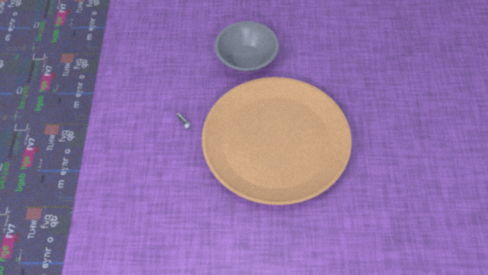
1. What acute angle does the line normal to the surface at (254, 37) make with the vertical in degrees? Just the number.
47
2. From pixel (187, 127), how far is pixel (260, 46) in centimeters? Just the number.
15.3
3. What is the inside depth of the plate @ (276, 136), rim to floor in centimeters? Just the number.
1.0
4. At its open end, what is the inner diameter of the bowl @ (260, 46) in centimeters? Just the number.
7.3
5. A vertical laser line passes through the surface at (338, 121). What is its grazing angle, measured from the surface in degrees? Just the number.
63
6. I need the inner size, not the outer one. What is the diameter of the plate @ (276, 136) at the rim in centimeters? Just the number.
16.6
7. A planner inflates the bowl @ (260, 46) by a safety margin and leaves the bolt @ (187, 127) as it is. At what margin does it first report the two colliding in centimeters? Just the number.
8.3
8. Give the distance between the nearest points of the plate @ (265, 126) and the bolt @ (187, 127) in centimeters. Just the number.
1.7
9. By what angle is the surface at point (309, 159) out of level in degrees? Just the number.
0
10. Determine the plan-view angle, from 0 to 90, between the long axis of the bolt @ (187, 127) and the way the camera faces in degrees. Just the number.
36
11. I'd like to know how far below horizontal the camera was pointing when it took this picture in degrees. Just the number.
58
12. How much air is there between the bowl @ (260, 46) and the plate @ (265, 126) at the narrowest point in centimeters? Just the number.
1.1
